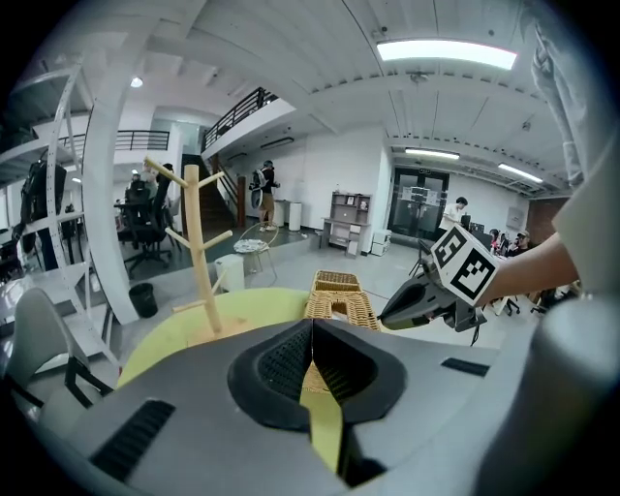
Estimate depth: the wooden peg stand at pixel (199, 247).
20 cm
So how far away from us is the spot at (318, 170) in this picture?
335 cm
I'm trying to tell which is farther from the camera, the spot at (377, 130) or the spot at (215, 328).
the spot at (377, 130)
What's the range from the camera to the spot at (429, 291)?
19 cm
